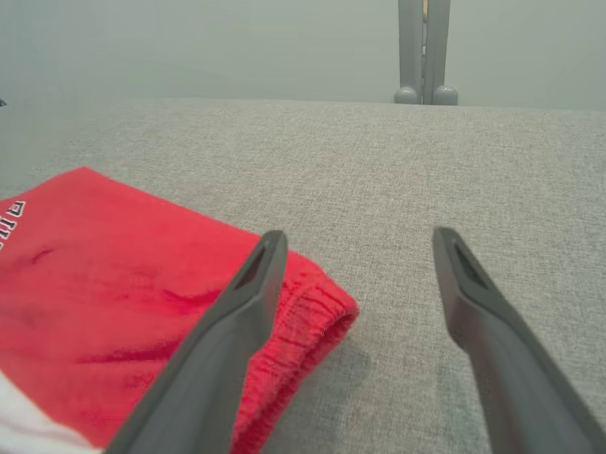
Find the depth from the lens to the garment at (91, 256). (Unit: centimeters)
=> 17.9 cm
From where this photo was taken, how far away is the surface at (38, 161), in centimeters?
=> 34.5 cm
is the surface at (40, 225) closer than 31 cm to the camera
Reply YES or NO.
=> YES
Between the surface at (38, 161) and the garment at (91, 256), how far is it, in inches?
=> 8.9 in
